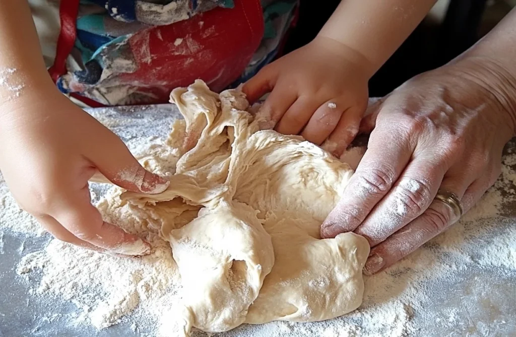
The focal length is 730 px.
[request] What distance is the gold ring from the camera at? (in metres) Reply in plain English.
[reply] Roughly 0.45 m.
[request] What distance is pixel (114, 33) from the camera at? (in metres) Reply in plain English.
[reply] Roughly 0.53 m.
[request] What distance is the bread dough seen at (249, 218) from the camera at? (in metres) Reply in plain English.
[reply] Roughly 0.44 m.
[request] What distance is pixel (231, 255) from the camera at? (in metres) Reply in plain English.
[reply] Roughly 0.42 m.
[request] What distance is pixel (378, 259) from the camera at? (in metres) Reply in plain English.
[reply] Roughly 0.44 m.
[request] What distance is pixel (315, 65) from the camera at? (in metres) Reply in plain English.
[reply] Roughly 0.51 m.
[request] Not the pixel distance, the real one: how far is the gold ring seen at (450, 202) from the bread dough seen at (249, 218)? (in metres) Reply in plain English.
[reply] Around 0.13 m.
